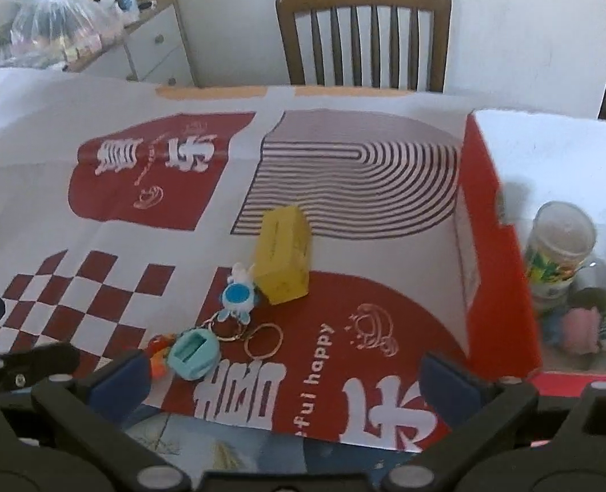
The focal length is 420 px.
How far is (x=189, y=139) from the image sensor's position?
18.41 inches

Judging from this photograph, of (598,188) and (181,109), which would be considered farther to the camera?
(181,109)

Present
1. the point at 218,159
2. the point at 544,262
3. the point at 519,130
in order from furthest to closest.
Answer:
the point at 218,159
the point at 519,130
the point at 544,262

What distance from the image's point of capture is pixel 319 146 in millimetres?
432

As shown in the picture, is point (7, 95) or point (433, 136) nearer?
point (433, 136)

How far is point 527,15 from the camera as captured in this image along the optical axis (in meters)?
0.920

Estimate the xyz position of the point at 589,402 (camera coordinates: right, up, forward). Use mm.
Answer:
(60, -32, 70)

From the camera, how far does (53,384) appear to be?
77 mm

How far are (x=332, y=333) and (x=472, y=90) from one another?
3.597 feet

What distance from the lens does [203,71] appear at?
125.0cm

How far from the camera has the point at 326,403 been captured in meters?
0.260

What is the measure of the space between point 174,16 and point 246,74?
0.292 meters

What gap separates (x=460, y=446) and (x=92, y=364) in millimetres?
307

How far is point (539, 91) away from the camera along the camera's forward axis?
1.075 meters

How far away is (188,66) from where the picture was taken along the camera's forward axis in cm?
119.8

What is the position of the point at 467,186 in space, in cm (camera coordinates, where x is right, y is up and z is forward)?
(12.4, 4.5, 30.2)

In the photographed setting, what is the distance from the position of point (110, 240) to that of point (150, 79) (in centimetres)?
78.4

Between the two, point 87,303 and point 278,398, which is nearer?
point 278,398

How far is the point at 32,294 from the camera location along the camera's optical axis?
1.142 ft

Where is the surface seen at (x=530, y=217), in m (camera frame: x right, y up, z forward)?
(0.206, 0.027, 0.348)

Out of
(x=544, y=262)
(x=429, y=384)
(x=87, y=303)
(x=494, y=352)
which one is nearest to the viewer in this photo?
(x=429, y=384)

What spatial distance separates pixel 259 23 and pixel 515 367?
1182mm

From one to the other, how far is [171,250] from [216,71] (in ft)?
3.408
